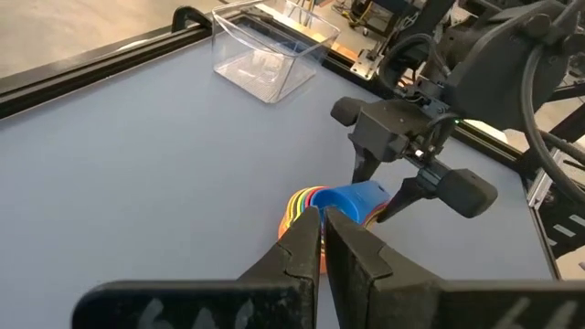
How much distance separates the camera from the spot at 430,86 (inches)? Around 9.5 inches.
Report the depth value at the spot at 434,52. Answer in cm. 26.5 centimeters or so.
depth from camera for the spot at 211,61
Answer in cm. Close to 52.7 centimeters.
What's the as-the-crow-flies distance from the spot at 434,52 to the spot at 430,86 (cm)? It's about 4.7 centimeters.
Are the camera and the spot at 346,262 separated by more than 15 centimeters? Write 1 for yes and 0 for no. 0
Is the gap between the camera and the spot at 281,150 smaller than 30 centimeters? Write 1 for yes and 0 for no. 0
